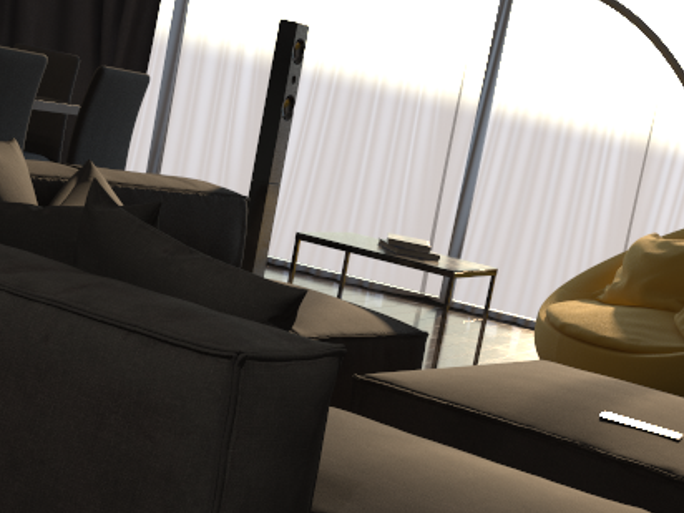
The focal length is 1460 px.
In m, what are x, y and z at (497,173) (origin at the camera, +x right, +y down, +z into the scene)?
(0.87, -0.47, 8.24)

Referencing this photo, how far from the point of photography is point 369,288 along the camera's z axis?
27.8 feet

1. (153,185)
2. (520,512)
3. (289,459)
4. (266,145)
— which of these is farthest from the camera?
(266,145)

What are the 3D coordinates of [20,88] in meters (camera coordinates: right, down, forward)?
(-1.16, -0.61, 5.67)

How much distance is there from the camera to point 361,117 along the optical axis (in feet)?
27.8

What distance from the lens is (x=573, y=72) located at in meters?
8.08

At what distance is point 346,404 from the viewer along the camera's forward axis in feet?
14.1

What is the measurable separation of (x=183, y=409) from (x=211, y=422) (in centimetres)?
5

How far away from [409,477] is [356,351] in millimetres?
1710

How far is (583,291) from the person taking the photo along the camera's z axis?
643cm

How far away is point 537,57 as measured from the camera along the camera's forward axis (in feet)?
26.5

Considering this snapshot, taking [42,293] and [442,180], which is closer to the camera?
[42,293]

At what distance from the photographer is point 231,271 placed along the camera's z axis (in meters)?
2.56

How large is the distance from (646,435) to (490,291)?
1.91 metres

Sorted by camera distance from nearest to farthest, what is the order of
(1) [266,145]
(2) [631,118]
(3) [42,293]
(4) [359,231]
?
(3) [42,293], (1) [266,145], (2) [631,118], (4) [359,231]

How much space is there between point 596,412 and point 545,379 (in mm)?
303

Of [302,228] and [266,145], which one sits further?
[302,228]

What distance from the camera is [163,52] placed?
8.81m

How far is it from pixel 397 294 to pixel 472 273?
342cm

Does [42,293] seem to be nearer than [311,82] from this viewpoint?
Yes

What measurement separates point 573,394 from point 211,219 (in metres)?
1.64

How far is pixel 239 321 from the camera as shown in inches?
89.6

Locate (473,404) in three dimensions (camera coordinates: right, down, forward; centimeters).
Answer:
(32, 36, 356)
